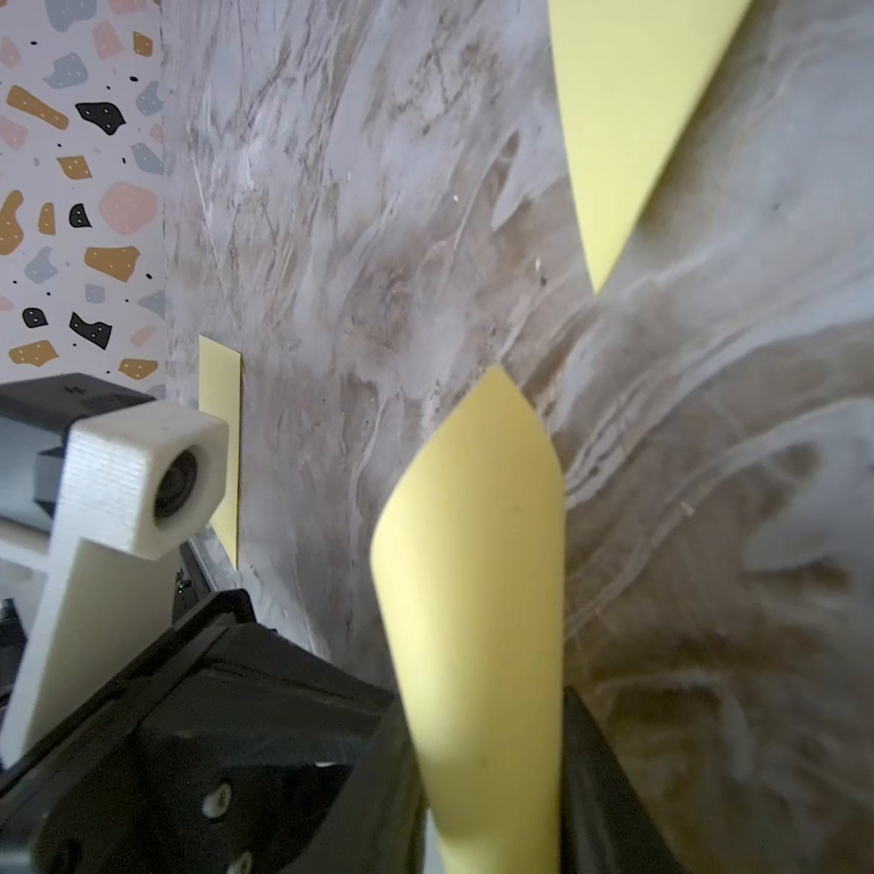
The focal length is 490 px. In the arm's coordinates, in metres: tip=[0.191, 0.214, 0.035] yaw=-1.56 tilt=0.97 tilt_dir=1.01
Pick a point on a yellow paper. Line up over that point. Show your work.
Yellow paper: pixel (636, 52)
Spot straight below the gripper: (578, 674)
Gap right in the image ≈ 0.027 m
Gap up in the image ≈ 0.108 m
Image right, in the arm's axes = (cos(yaw), sin(yaw)) = (cos(-1.56), sin(-1.56)) = (0.011, -1.000)
Image up, in the arm's axes = (-sin(yaw), cos(yaw)) = (1.000, 0.011)
Move = gap right * image right + gap up * image up = 0.027 * (0.011, -1.000) + 0.108 * (1.000, 0.011) = (0.108, -0.026) m
Goal = tip + move = (0.191, 0.214) + (0.108, -0.026) = (0.299, 0.188) m
Distance to move = sqrt(0.108^2 + (-0.026)^2) = 0.111 m
Lined up before the move (within 0.02 m)? 0.111 >= 0.02, so no
